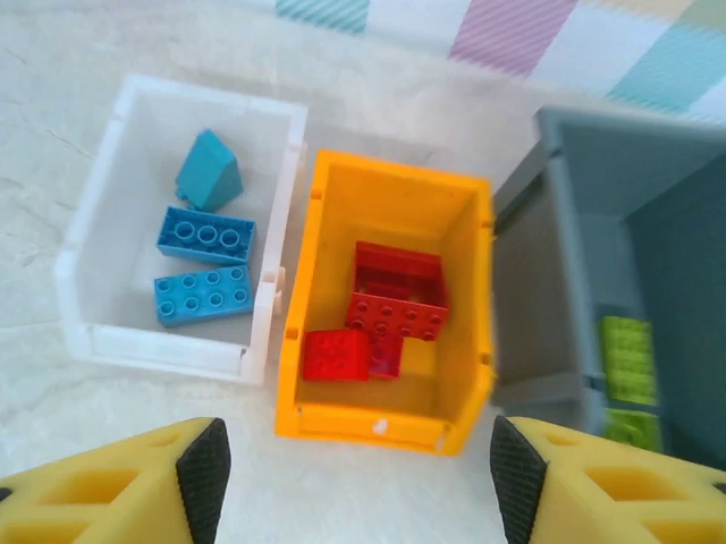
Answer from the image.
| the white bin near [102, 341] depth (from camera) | 264 mm. |
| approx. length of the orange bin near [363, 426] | 181 mm. |
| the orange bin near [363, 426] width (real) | 121 mm. |
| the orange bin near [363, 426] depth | 273 mm. |
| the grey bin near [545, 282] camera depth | 267 mm. |
